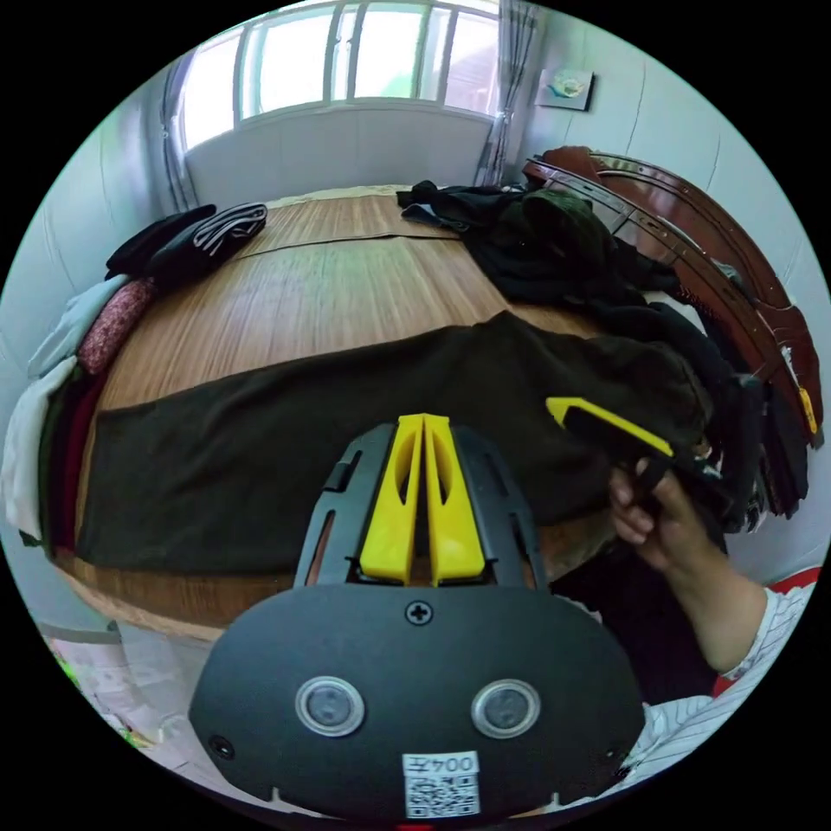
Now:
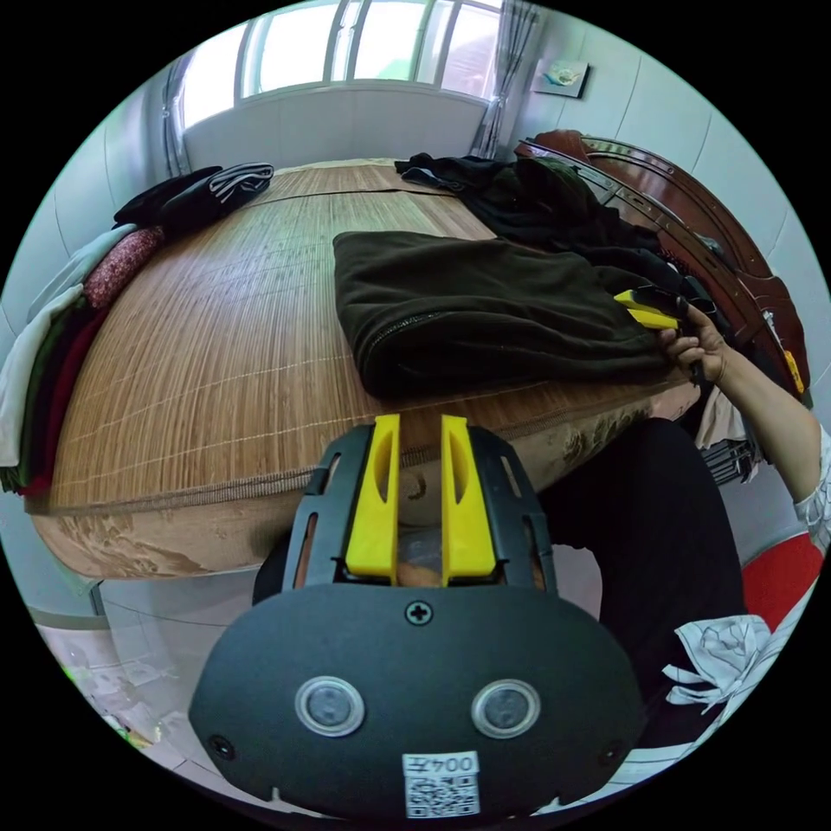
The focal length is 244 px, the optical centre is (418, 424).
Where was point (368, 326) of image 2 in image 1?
hidden
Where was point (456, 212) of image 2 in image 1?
[459, 264]
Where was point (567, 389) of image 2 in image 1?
[552, 532]
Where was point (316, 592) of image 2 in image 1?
on the gripper
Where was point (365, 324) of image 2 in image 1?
hidden
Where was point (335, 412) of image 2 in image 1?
hidden
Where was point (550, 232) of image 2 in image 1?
[563, 286]
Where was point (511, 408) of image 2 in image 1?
hidden
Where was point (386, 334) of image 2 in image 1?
hidden
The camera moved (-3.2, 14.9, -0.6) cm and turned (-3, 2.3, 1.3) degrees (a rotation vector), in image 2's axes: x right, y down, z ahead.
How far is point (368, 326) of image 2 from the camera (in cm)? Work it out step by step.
In image 1: hidden, so can't triangulate
Depth ≈ 18.0 cm
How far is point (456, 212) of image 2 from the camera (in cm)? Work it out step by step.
In image 1: (459, 264)
Lens distortion: too large to triangulate
Depth ≈ 50.8 cm
